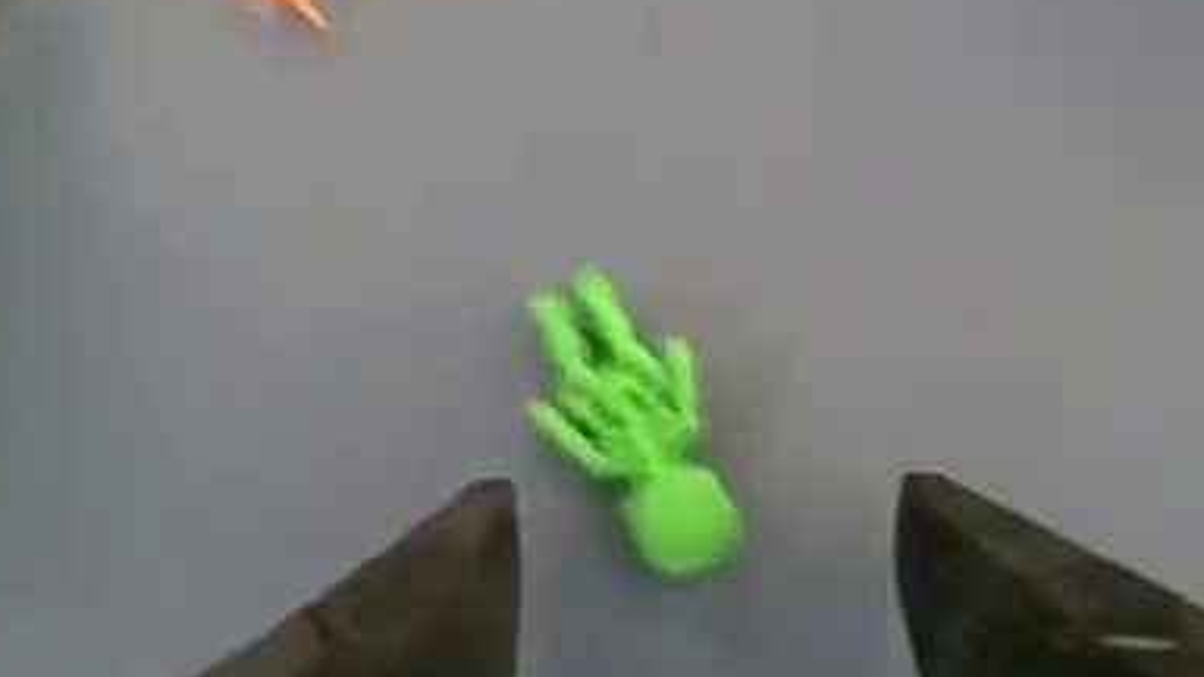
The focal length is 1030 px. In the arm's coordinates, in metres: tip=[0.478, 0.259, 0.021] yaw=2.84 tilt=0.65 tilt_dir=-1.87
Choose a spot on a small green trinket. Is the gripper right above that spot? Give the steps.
Small green trinket: pixel (628, 421)
Where the gripper would land: (703, 542)
Error right in the image ~ -0.008 m
Error up in the image ~ 0.015 m
Image right, in the arm's axes = (cos(yaw), sin(yaw)) = (cos(2.84), sin(2.84)) = (-0.955, 0.297)
Image up, in the arm's axes = (-sin(yaw), cos(yaw)) = (-0.297, -0.955)
Move = error right * image right + error up * image up = -0.008 * (-0.955, 0.297) + 0.015 * (-0.297, -0.955) = (0.003, -0.017) m
New position = tip + move = (0.478, 0.259) + (0.003, -0.017) = (0.481, 0.242) m
Distance to move = sqrt(0.003**2 + (-0.017)**2) = 0.017 m
Lined up (within 0.02 m)? 0.017 < 0.02, so yes
